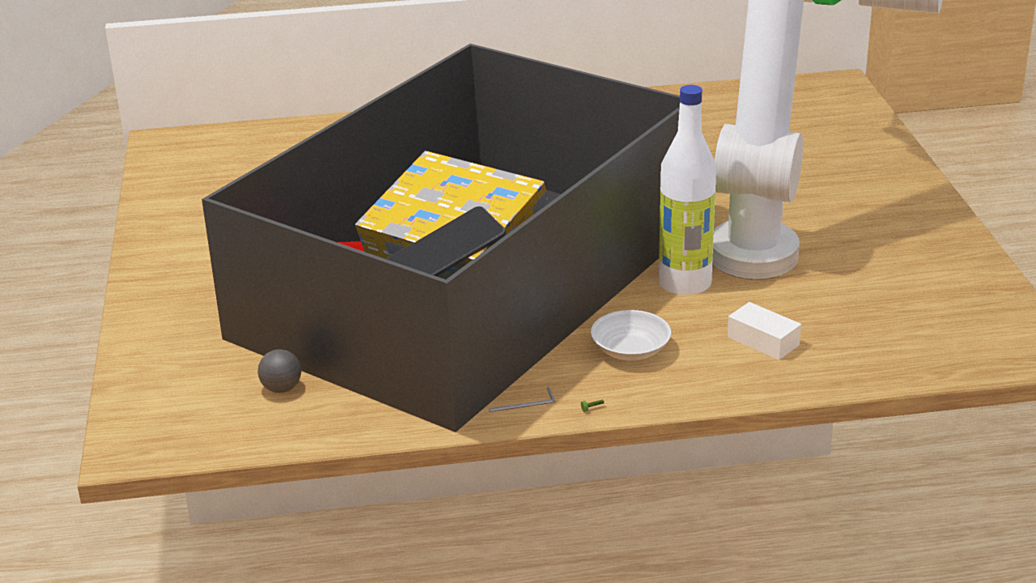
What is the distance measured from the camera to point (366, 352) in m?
2.07

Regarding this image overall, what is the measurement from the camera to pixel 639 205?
228.7 cm

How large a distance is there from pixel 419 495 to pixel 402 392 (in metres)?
1.29

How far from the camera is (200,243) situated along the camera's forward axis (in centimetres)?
246.6

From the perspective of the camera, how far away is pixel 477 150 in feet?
8.60

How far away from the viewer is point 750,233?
7.611ft

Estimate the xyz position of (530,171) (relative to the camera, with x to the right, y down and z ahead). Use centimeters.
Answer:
(2.0, -19.1, 257.7)

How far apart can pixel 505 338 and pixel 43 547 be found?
154.0 centimetres

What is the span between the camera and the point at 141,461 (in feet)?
6.58

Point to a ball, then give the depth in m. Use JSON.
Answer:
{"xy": [279, 371], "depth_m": 2.087}

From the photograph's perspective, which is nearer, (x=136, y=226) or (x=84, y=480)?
(x=84, y=480)

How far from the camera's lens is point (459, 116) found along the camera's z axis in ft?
8.39

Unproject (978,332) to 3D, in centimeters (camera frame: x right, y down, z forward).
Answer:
(62.5, 5.6, 220.0)

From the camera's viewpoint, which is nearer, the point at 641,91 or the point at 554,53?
the point at 641,91

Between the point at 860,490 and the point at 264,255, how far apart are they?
1649mm

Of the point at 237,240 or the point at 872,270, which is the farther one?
the point at 872,270

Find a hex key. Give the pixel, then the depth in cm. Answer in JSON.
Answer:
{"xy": [526, 404], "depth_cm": 207.9}

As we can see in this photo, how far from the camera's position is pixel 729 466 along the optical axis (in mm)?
3383

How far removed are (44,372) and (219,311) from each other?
1.70 metres
